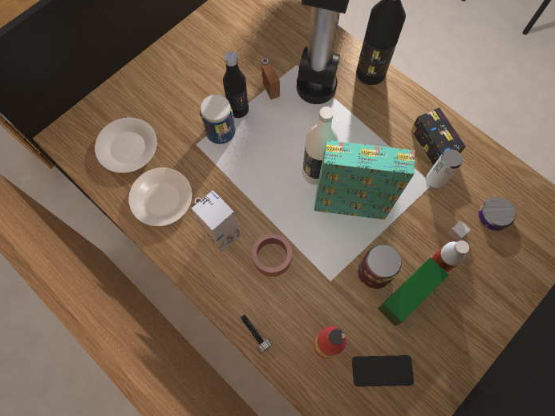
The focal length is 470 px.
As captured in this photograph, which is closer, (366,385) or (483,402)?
(483,402)

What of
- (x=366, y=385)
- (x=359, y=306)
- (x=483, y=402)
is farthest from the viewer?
(x=359, y=306)

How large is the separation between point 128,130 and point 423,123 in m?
0.813

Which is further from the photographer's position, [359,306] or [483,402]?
[359,306]

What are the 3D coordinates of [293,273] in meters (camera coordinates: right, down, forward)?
(0.042, 0.167, 1.196)

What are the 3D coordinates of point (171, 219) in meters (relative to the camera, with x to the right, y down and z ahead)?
(-0.278, 0.030, 1.232)

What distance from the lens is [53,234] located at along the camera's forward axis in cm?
124.9

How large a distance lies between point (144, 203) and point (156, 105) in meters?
0.306

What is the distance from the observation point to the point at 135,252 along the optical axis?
214.9 cm

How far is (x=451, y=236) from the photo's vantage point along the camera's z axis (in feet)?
4.033

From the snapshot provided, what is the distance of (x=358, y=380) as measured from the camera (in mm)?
1098

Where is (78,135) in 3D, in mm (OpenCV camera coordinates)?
(-566, -207, 1338)

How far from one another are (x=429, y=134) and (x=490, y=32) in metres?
1.698

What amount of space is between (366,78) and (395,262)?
22.80 inches

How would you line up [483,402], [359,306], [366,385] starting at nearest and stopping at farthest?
[483,402] < [366,385] < [359,306]

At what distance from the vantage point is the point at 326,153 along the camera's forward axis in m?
0.994

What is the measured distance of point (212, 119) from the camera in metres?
1.208

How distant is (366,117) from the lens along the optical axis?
1356mm

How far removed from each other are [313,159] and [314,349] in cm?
45.8

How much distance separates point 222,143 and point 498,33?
199.7 cm

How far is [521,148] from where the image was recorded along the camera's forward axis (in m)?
2.331

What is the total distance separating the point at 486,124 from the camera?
2.379 m
